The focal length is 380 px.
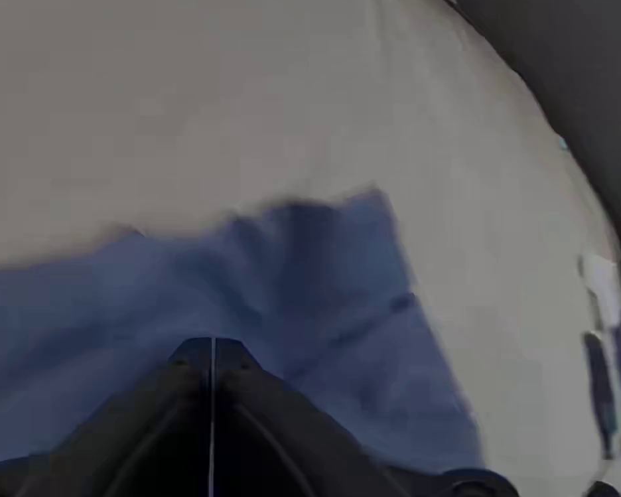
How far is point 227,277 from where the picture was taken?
0.197m

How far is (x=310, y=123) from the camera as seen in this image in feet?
0.984

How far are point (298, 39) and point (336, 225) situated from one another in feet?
0.762

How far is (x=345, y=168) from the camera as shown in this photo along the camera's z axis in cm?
29.7

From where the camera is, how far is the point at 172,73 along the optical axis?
245 millimetres

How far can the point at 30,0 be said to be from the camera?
0.656 feet

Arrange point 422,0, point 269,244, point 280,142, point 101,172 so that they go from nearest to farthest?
point 101,172, point 269,244, point 280,142, point 422,0

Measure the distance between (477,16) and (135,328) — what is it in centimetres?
133.4

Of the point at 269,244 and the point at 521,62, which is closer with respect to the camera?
the point at 269,244

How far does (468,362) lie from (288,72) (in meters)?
0.291

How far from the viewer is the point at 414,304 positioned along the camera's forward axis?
0.881ft

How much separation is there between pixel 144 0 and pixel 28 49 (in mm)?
133

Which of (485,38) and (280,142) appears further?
(485,38)

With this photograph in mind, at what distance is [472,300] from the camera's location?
313 mm

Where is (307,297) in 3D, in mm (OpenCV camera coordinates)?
(-1, 28, 220)

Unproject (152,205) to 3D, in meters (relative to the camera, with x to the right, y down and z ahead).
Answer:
(-0.086, -0.022, 0.193)

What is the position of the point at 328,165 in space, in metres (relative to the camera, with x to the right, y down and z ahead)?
(0.014, -0.063, 0.287)

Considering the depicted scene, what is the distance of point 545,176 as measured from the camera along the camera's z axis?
59.6 cm

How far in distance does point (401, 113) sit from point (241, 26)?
195 mm

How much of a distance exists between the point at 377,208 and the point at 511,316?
0.598 feet

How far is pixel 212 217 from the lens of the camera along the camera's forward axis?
8.28 inches

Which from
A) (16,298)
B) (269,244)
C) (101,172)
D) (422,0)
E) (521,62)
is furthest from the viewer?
(521,62)
